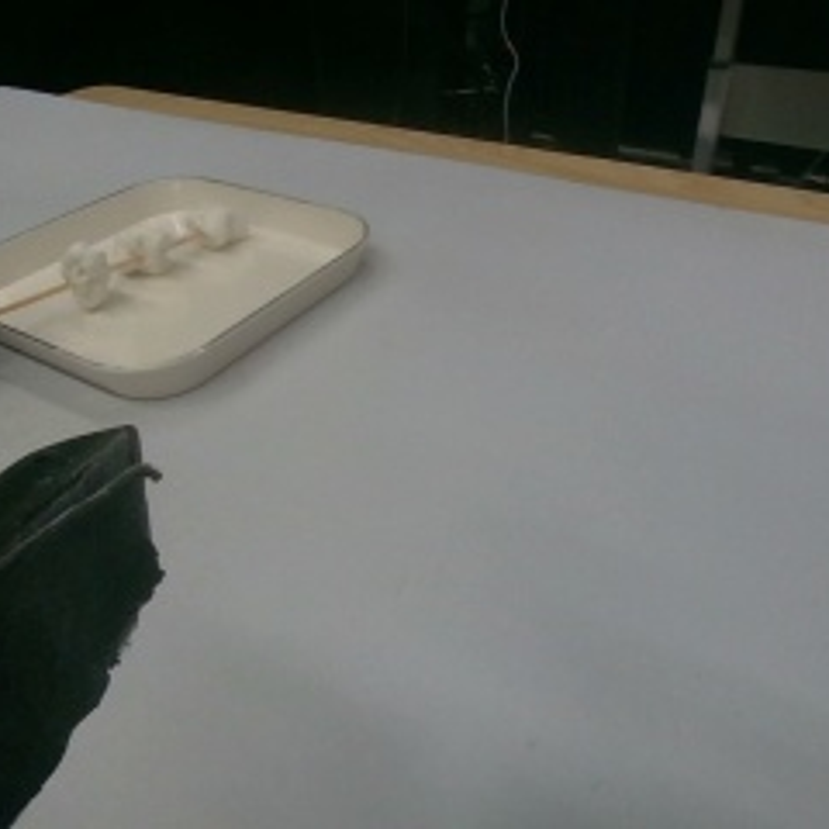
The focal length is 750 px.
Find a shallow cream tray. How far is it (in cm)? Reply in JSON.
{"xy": [188, 319], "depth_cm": 32.0}
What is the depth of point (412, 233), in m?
0.386
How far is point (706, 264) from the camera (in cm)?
35.1
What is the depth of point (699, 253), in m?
0.360
